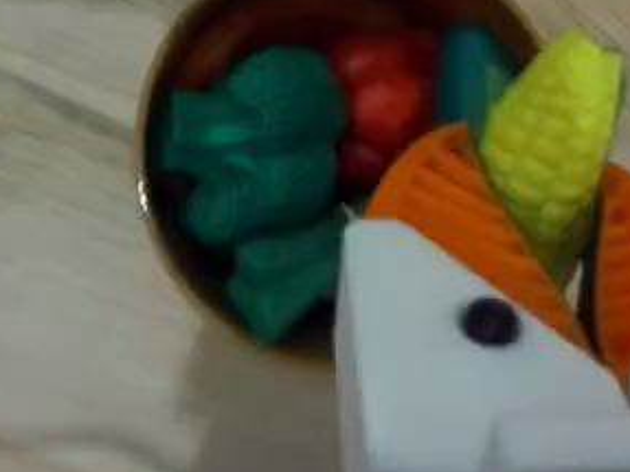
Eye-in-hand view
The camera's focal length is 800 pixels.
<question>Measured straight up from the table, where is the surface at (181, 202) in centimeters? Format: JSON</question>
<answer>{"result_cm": 8}</answer>
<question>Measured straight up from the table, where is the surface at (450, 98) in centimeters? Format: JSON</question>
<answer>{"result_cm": 9}</answer>
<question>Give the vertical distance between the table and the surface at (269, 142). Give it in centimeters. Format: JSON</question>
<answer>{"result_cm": 10}</answer>
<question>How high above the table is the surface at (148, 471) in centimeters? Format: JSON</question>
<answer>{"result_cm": 0}</answer>
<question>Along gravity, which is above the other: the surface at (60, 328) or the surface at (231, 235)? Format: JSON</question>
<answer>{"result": "surface at (231, 235)"}</answer>
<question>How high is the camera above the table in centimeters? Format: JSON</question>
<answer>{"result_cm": 34}</answer>
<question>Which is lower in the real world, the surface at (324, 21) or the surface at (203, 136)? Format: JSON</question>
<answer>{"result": "surface at (324, 21)"}</answer>
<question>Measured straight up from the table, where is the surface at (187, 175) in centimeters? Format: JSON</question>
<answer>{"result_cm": 8}</answer>
